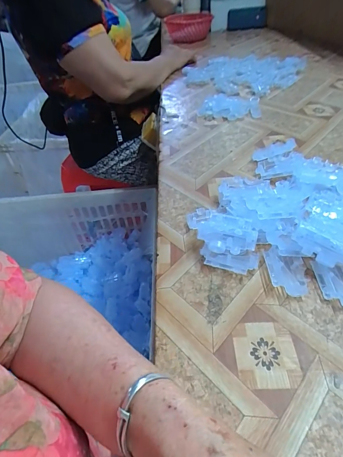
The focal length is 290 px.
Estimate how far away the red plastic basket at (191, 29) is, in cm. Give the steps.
Opposite edges: (164, 21), (213, 17)
Physical size ~ 17.9 cm
Apparent size = sqrt((213 - 164)**2 + (21 - 17)**2) = 49 px
Depth = focal length * physical size / apparent size = 290 * 17.9 / 49 = 105.9 cm
